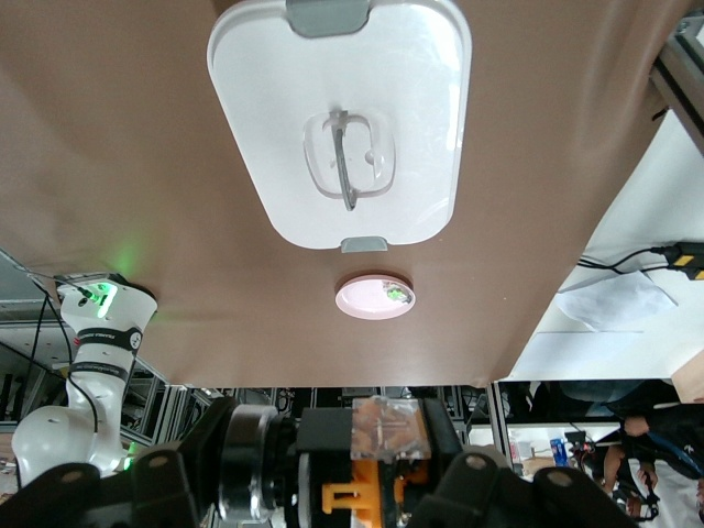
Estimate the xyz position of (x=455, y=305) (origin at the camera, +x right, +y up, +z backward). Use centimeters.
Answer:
(24.5, -8.9, -104.3)

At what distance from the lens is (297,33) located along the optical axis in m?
0.349

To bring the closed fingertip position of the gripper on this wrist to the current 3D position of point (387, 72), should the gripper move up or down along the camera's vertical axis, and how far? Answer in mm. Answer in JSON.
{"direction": "up", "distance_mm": 238}

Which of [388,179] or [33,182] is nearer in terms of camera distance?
[388,179]

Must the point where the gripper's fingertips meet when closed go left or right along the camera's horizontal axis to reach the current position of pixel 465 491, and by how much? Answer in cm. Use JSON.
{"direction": "right", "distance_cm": 3.6}

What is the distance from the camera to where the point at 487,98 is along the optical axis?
56.9cm

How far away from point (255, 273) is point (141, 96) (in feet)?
1.449

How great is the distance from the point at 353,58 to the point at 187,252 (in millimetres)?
626

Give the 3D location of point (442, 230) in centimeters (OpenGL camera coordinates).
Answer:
(16.4, 7.2, -80.4)

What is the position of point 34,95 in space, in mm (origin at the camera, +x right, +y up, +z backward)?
(-435, 236, -574)

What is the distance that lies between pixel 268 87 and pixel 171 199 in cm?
42.8

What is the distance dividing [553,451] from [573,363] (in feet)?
3.943

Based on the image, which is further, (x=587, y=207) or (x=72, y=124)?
(x=587, y=207)

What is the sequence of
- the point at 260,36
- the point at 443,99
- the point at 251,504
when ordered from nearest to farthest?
the point at 251,504 → the point at 260,36 → the point at 443,99

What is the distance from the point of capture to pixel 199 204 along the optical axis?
2.462 ft

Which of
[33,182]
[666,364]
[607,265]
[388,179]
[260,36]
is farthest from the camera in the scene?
[666,364]

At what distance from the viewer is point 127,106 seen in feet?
1.920

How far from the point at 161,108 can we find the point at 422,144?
37.9 centimetres

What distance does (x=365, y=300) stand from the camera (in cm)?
100.8

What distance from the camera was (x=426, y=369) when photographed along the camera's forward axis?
4.608 feet

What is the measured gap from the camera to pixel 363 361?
1.352 metres

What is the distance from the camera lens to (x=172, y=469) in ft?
0.354

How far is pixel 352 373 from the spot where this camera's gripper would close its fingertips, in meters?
1.305

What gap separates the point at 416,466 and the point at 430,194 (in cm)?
41.9

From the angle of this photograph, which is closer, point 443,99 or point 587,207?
point 443,99

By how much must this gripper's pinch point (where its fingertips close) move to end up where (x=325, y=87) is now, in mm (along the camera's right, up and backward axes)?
(-18, 230, -228)

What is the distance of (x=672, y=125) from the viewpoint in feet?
1.984
